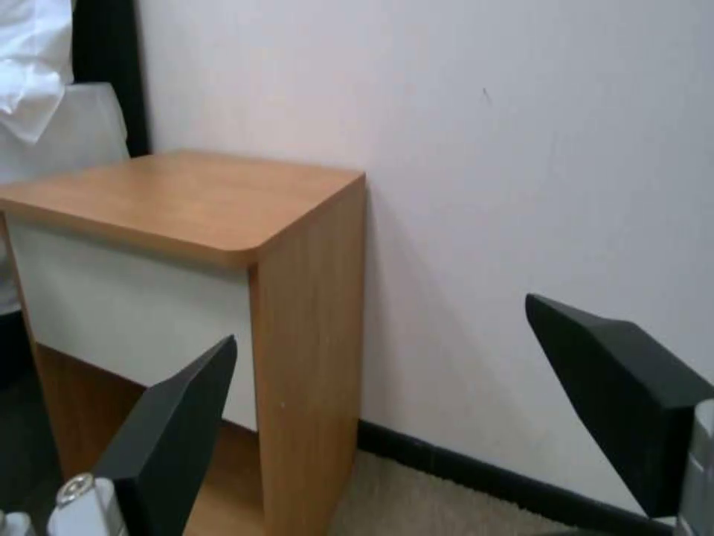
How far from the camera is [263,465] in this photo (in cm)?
40.5

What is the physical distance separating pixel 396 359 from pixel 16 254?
0.57 m

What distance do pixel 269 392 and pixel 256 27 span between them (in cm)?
47.3

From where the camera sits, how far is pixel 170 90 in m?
0.70

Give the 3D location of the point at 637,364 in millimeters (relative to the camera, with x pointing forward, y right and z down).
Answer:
(83, 64, 16)

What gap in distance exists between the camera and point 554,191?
516 mm

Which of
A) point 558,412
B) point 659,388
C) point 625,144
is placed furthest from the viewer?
point 558,412

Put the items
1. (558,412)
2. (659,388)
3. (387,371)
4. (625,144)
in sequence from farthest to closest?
(387,371) → (558,412) → (625,144) → (659,388)

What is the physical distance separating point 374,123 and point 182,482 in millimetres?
541

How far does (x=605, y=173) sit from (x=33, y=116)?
0.81 m

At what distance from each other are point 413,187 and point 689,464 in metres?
0.53

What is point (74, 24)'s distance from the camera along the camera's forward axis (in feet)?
2.08

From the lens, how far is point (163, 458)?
0.08m

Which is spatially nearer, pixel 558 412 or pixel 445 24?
pixel 445 24

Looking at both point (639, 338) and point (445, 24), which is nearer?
point (639, 338)

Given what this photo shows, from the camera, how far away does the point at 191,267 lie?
0.35 meters

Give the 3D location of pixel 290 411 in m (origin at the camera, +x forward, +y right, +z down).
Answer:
(0.430, -0.081, 0.127)

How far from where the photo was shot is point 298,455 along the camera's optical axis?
1.545ft

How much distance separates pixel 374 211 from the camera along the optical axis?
617 mm

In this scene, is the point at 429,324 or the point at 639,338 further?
the point at 429,324

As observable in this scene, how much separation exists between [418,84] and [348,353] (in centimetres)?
34.3

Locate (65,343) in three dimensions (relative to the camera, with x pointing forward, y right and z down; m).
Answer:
(0.465, -0.384, 0.072)

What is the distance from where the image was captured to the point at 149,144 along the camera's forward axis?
0.74m
